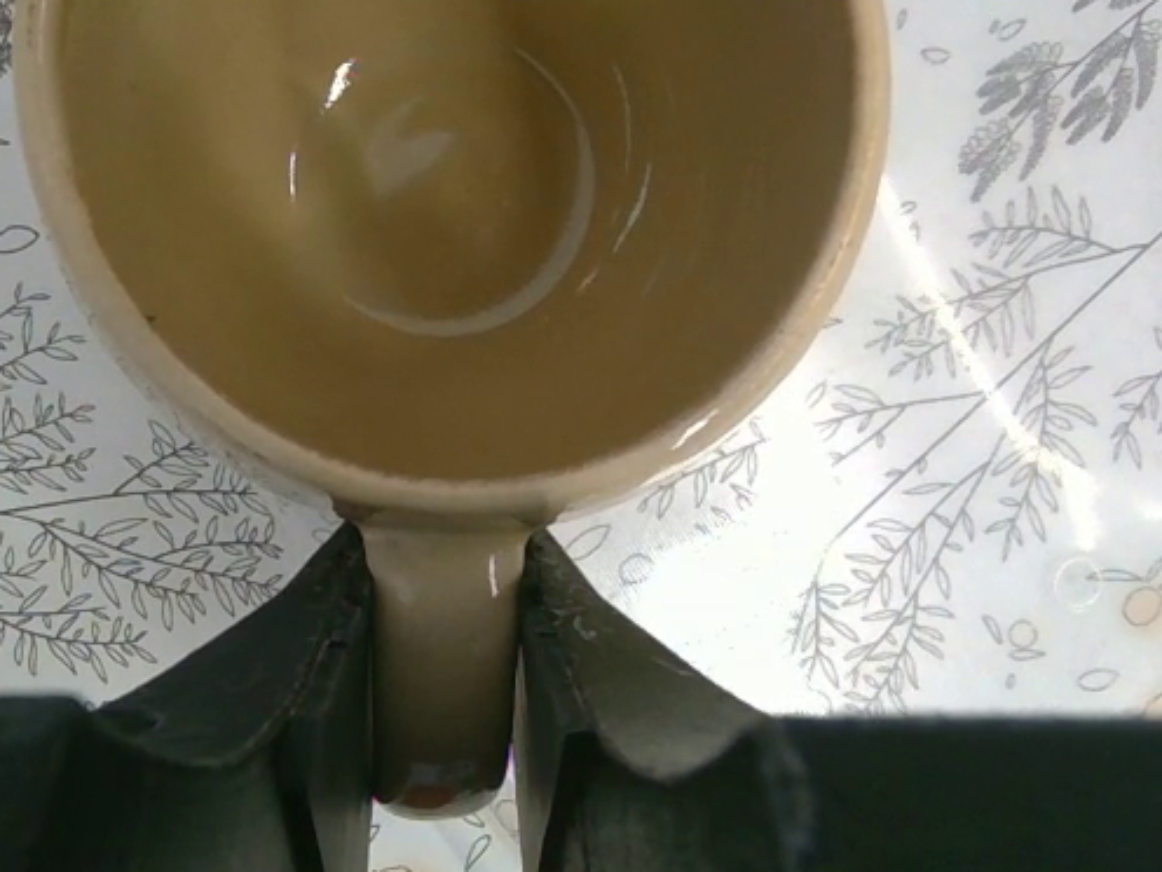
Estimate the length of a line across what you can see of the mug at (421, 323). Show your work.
Physical size ≈ 8.1 cm
Opposite edges: (94, 323), (821, 323)
Size in the image = 821 − 94 = 727 px
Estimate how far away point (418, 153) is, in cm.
16.5
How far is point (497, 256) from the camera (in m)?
0.170
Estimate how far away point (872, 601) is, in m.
0.201
